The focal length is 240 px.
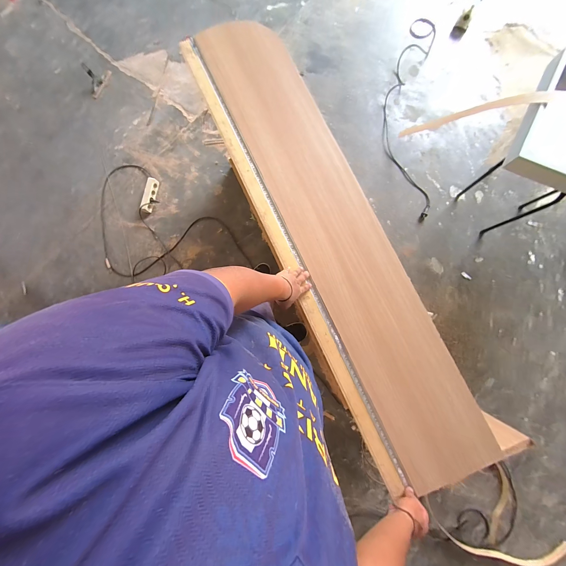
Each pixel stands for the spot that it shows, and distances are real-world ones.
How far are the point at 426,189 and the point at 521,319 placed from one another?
2.737 feet

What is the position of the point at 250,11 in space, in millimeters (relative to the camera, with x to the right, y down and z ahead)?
(-234, -1948, 1729)

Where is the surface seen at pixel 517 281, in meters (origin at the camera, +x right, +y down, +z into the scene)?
(1.197, -0.005, 1.230)

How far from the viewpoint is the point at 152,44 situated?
170.6 centimetres

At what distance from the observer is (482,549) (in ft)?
3.873

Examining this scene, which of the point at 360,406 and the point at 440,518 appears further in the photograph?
the point at 440,518

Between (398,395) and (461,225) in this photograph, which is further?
(461,225)

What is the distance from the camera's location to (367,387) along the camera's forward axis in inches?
25.49

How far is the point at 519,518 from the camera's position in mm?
1159

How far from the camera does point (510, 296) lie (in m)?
1.229

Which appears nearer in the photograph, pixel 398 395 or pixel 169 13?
pixel 398 395

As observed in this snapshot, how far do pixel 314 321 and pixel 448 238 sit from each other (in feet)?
3.607

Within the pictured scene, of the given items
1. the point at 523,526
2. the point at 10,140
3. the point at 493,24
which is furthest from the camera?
the point at 10,140

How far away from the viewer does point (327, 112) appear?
63.37 inches

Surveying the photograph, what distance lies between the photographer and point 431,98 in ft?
4.643

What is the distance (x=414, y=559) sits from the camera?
115.0 centimetres

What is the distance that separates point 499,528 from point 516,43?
2563mm

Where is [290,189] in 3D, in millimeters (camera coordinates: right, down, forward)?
(22, -283, 730)

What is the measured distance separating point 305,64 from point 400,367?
1.919 m

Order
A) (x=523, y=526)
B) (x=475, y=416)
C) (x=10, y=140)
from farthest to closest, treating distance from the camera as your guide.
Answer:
(x=10, y=140) → (x=523, y=526) → (x=475, y=416)

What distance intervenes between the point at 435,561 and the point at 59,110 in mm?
3469

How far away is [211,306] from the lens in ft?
0.789

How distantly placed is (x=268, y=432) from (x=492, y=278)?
1.564 metres
